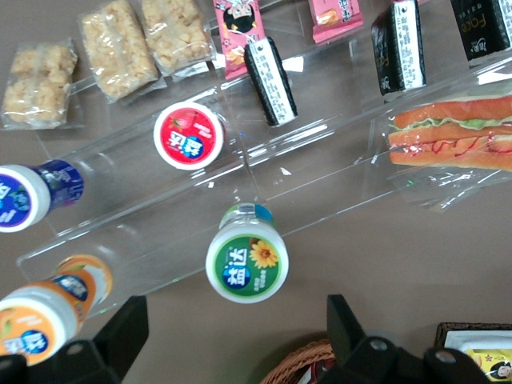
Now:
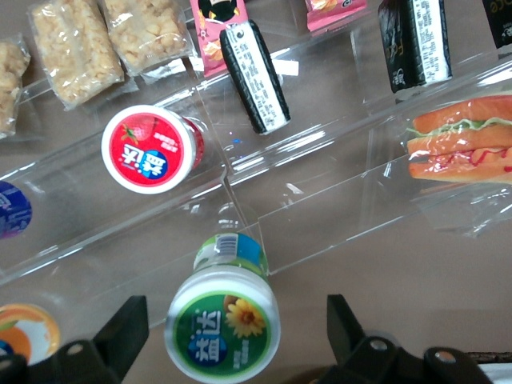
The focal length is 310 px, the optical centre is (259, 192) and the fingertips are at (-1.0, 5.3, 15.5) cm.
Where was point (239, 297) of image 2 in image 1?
[260, 239]
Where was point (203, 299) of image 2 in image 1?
[234, 240]
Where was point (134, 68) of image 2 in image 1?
[167, 69]
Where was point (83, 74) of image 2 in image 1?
[126, 74]
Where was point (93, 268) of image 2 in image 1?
[139, 229]
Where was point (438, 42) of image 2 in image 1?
[415, 57]
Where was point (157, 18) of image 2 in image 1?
[187, 28]
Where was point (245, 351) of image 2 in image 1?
[262, 278]
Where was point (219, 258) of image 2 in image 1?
[242, 217]
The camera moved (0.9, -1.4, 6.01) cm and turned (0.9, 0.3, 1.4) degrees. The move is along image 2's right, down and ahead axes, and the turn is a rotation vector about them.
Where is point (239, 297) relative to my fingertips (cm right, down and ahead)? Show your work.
In image 1: (260, 239)
Lens distortion: small
Corrected for the turn = (260, 239) rotated by (-0.9, -0.3, -1.4) degrees = (260, 244)
Disparity in y = 244 − 297 = -53 px
Pixels from centre = 244 − 192 = 52 px
Depth = (focal length × move down − pixels from centre × move ahead) / disparity = (310 × (-1.4) − 52 × 6.01) / (-53) = (-434 − 312.52) / (-53) = -746.52 / (-53) = 14.1 cm
Right of the camera = (x − centre x) × depth / focal length = (239 − 259) × 14.1 / 310 = -0.9 cm
Down from the camera = (y − centre y) × depth / focal length = (297 − 192) × 14.1 / 310 = 4.8 cm
Offset = (right, down, depth) − fingertips = (-0.9, 4.8, 14.1) − (-1.0, 5.3, 15.5) = (0.1, -0.5, -1.4) cm
Is that point where the fingertips would close? yes
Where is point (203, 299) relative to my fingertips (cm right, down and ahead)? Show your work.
In image 1: (234, 240)
Lens distortion: small
Corrected for the turn = (234, 240) rotated by (-0.9, -0.3, -1.4) degrees = (234, 246)
Disparity in y = 246 − 299 = -53 px
Pixels from centre = 246 − 192 = 54 px
Depth = (focal length × move down − pixels from centre × move ahead) / disparity = (310 × (-1.4) − 54 × 6.01) / (-53) = (-434 − 324.54) / (-53) = -758.54 / (-53) = 14.3 cm
Right of the camera = (x − centre x) × depth / focal length = (203 − 259) × 14.3 / 310 = -2.6 cm
Down from the camera = (y − centre y) × depth / focal length = (299 − 192) × 14.3 / 310 = 4.9 cm
Offset = (right, down, depth) − fingertips = (-2.6, 4.9, 14.3) − (-1.0, 5.3, 15.5) = (-1.6, -0.4, -1.2) cm
Is that point where the fingertips would close? yes
